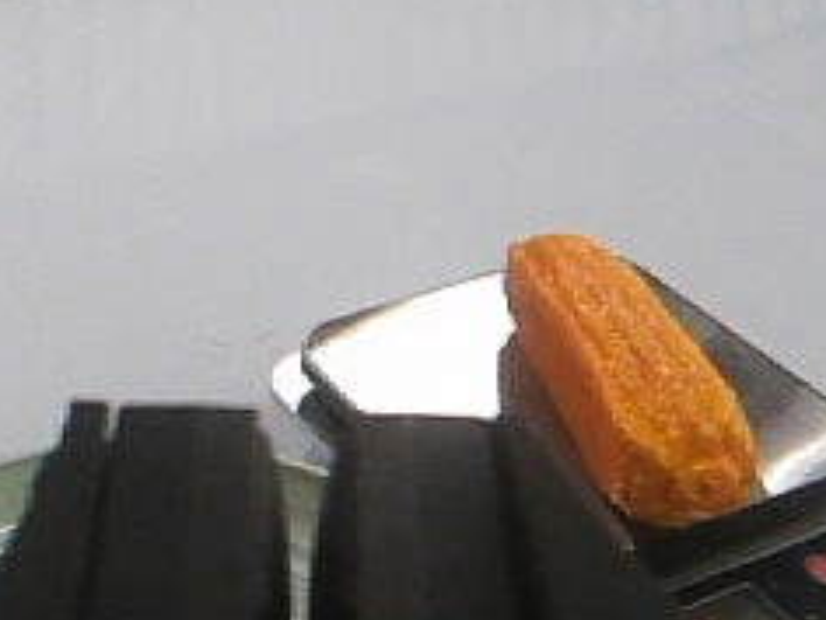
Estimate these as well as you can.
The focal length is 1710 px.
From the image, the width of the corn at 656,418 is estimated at 4.4 cm.
